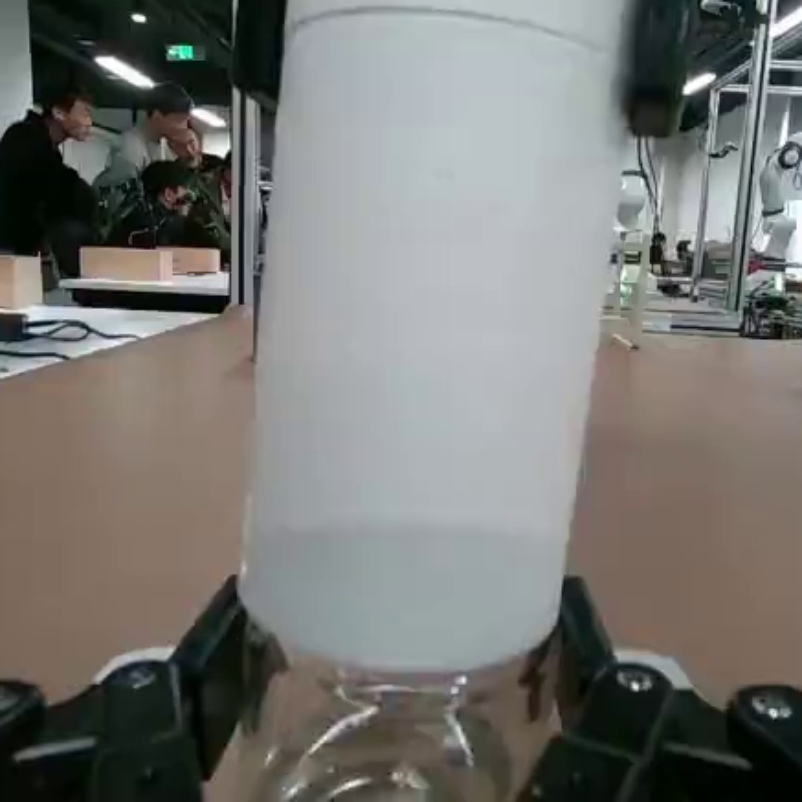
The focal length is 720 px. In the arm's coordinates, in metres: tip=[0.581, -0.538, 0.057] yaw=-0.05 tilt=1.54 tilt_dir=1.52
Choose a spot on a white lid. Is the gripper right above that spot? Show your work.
White lid: pixel (428, 289)
Going straight down, the gripper lands: below the picture
Error right in the picture ≈ 0.004 m
Error up in the picture ≈ -0.040 m, ignoring height (the point only appears above the landing spot because of the viewpoint)
Picture right, in the arm's axes = (cos(yaw), sin(yaw)) = (cos(-0.05), sin(-0.05)) = (0.999, -0.050)
Picture up, in the arm's axes = (-sin(yaw), cos(yaw)) = (0.050, 0.999)
Move = error right * picture right + error up * picture up = 0.004 * (0.999, -0.050) + (-0.040) * (0.050, 0.999) = (0.002, -0.040) m
New position = tip + move = (0.581, -0.538) + (0.002, -0.040) = (0.583, -0.578) m
Length of the move = sqrt(0.002^2 + (-0.040)^2) = 0.040 m
Lined up (within 0.02 m)? 0.040 >= 0.02, so no
